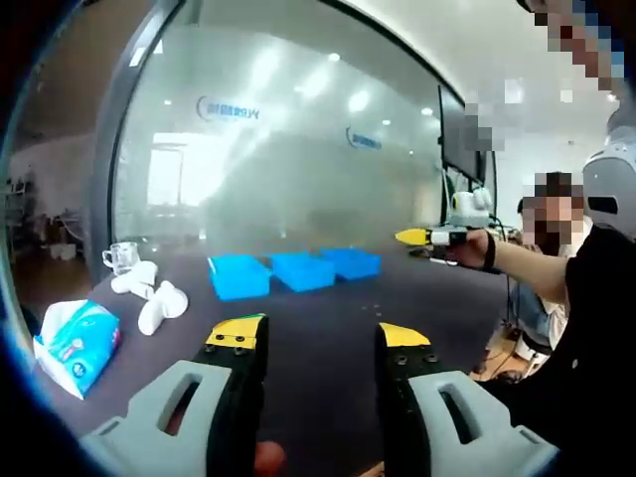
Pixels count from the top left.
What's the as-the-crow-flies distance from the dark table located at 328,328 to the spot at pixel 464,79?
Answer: 2.250 metres or so.
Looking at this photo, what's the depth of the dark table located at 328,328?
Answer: Roughly 0.338 metres from the viewpoint.
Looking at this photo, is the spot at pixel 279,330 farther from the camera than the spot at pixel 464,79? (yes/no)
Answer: No.
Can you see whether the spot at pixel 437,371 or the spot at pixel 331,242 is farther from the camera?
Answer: The spot at pixel 331,242 is further.
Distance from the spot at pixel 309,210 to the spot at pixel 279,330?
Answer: 0.568 metres or so.
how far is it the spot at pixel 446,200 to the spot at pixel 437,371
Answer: About 0.956 metres, straight-line.
